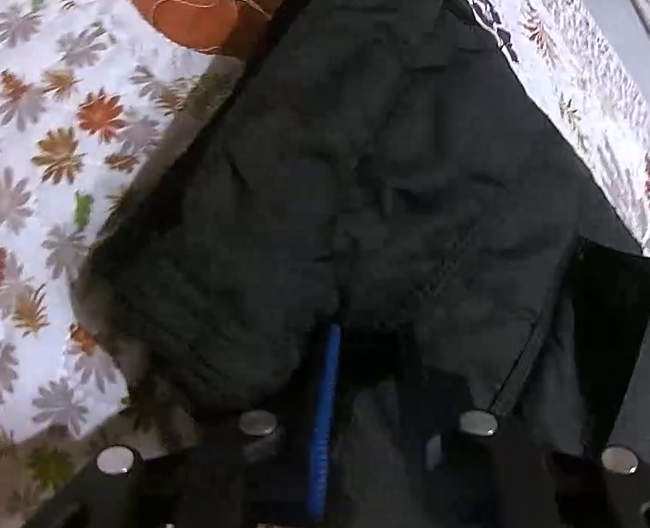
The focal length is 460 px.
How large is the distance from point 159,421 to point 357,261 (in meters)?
0.07

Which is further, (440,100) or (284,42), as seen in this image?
(440,100)

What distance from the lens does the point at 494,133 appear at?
14.6cm

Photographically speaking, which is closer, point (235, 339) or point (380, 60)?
point (235, 339)

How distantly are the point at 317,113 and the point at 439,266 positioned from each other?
6.0 centimetres

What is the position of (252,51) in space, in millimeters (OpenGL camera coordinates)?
(-24, 66, -133)

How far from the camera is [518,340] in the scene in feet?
0.50

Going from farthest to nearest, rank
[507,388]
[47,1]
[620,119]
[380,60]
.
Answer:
1. [620,119]
2. [507,388]
3. [380,60]
4. [47,1]

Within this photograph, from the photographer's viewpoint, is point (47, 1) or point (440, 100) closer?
point (47, 1)

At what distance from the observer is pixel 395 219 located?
130 mm

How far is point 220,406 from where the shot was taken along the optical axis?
9.7 centimetres

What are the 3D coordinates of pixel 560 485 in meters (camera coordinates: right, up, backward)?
(0.037, -0.037, -0.061)

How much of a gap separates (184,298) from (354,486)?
0.218ft

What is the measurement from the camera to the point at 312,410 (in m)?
0.08

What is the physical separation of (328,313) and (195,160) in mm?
51

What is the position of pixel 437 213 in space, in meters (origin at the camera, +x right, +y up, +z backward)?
(0.034, 0.015, -0.137)

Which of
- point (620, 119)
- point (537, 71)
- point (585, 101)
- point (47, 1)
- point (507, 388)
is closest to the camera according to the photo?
point (47, 1)

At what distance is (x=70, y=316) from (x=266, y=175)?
0.05 m

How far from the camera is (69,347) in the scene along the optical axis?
0.282ft

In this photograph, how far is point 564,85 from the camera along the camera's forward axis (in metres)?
0.39

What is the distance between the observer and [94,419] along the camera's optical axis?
87 mm

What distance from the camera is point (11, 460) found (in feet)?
0.24

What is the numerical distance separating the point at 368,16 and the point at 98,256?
9.8 cm
